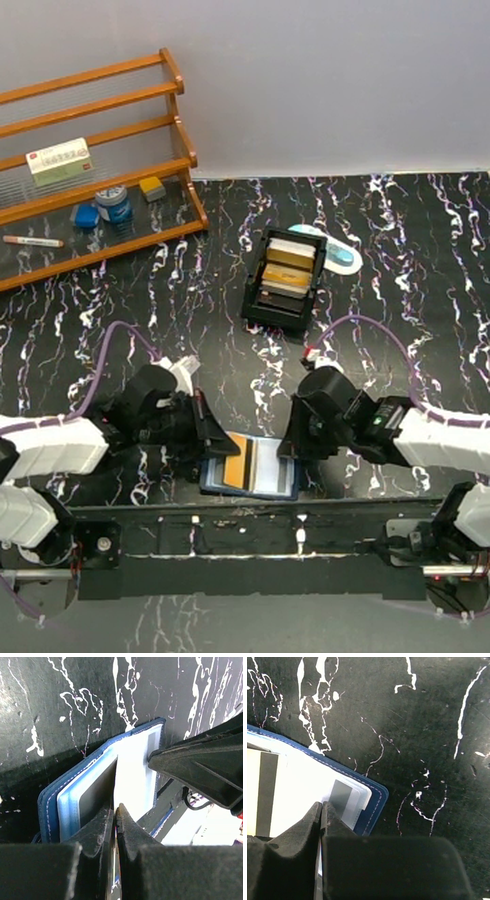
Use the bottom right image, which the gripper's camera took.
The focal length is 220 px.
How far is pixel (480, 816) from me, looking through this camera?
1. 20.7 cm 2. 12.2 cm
2.
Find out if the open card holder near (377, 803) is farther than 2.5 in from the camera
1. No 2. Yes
2.
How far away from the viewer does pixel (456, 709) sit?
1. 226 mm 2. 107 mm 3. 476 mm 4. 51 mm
2.
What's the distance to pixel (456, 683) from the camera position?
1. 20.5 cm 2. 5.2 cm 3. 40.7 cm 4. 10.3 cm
4.
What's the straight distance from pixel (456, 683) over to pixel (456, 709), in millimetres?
11 mm
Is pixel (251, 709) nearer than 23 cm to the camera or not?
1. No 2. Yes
2.
